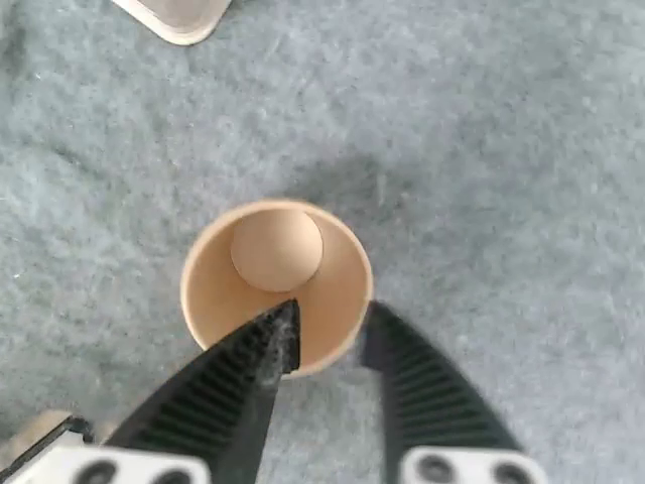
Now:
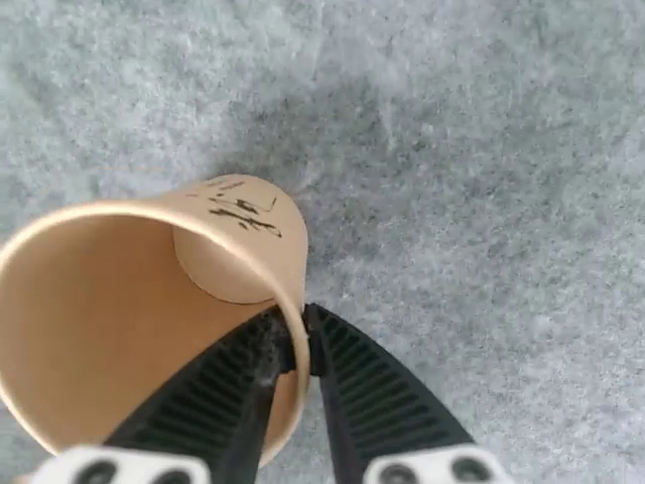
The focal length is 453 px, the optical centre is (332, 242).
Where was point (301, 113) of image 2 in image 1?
[326, 171]
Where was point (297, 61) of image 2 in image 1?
[332, 139]
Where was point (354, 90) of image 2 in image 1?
[363, 163]
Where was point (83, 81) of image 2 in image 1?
[188, 124]
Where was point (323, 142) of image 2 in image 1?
[336, 192]
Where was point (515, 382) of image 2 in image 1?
hidden
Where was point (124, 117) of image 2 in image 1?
[209, 152]
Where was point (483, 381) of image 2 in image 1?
hidden
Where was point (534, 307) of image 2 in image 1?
[458, 328]
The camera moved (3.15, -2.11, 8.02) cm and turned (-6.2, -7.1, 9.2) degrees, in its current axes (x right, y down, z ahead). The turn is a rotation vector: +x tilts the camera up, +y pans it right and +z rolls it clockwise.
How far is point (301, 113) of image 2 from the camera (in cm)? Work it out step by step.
In image 1: (326, 171)
Lens distortion: small
Corrected for the turn = (326, 171) rotated by (6.2, 7.1, -9.2) degrees = (367, 117)
Shift in x = 367 − 301 = 66 px
Pixels from centre = 367 − 332 = 35 px
Depth = (focal length × move right − pixels from centre × move ahead) / shift = (453 × 3.15 − 35 × 8.02) / 66 = (1426.95 − 280.7) / 66 = 1146.25 / 66 = 17.4 cm
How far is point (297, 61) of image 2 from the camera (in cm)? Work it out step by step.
In image 1: (332, 139)
Lens distortion: small
Corrected for the turn = (332, 139) rotated by (6.2, 7.1, -9.2) degrees = (368, 82)
Shift in x = 368 − 297 = 71 px
Pixels from centre = 368 − 332 = 36 px
Depth = (focal length × move right − pixels from centre × move ahead) / shift = (453 × 3.15 − 36 × 8.02) / 71 = (1426.95 − 288.72) / 71 = 1138.23 / 71 = 16.0 cm
